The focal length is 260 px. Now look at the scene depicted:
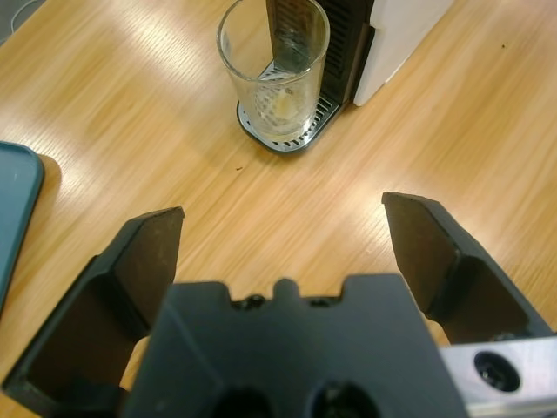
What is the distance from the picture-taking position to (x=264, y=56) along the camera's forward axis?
228 mm

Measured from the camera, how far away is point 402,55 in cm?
25.1

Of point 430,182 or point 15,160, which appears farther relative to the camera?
point 15,160

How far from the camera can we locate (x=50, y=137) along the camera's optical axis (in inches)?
11.21

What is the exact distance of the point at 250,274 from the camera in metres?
0.250

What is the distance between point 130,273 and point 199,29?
329mm

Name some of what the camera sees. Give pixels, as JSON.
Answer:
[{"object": "glass", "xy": [274, 62]}]

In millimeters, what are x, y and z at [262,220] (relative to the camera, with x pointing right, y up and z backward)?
(-22, 5, -257)

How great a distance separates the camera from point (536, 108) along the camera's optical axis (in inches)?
10.24

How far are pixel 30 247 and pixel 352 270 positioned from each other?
0.332m

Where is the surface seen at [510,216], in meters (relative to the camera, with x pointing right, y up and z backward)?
(0.217, 0.009, -0.245)

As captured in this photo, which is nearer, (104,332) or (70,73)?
(104,332)

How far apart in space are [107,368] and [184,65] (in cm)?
31.6

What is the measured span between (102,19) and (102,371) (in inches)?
16.31

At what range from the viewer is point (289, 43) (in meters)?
0.216

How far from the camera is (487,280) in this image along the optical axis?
6.9 centimetres

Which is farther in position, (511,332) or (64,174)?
(64,174)

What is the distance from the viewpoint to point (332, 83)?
226 mm
